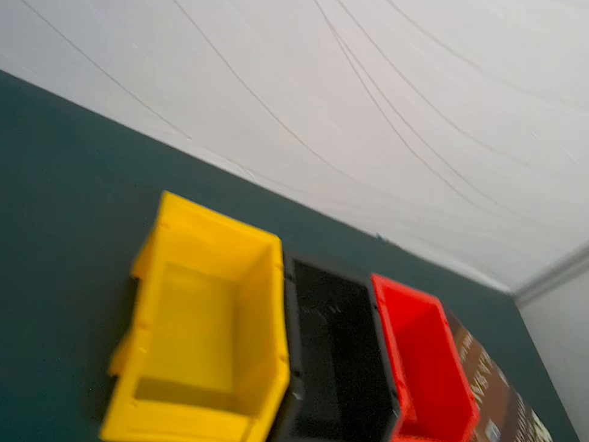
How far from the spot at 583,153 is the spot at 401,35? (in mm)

370

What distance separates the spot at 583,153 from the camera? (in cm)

62.2

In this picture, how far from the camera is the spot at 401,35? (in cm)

47.1

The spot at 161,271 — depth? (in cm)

30.7

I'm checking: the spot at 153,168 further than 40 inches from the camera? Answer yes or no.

No.

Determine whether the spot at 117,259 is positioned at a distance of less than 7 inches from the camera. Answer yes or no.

No.

